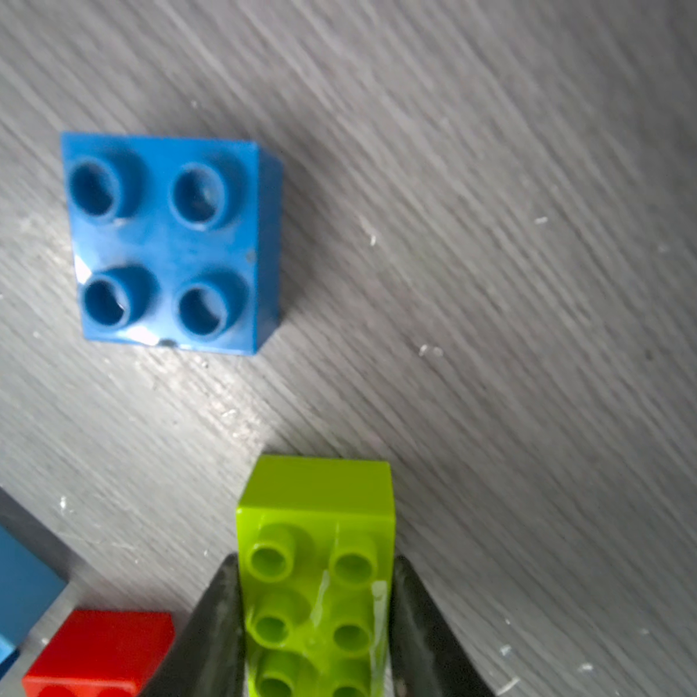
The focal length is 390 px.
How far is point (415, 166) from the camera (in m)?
0.074
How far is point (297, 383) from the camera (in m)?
0.088
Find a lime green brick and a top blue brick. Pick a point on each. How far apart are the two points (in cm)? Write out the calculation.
Lime green brick: at (316, 509), depth: about 7.6 cm
Top blue brick: at (172, 204), depth: about 5.8 cm
Gap in the image plane: about 5.3 cm
Depth gap = 7.6 - 5.8 = 1.8 cm
Distance = sqrt(gap in the image plane^2 + depth gap^2) = sqrt(5.3^2 + 1.8^2) = 5.6 cm
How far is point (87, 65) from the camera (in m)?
0.075
